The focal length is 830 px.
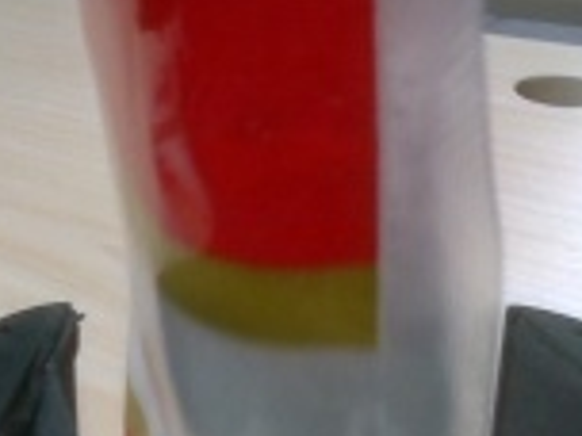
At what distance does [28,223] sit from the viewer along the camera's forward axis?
1.152 ft

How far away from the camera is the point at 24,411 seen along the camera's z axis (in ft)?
0.254

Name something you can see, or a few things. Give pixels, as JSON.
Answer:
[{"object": "pouch", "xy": [300, 135]}]

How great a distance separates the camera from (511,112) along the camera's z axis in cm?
44.3

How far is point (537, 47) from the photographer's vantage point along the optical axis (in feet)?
1.731

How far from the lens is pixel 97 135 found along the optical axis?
428 millimetres
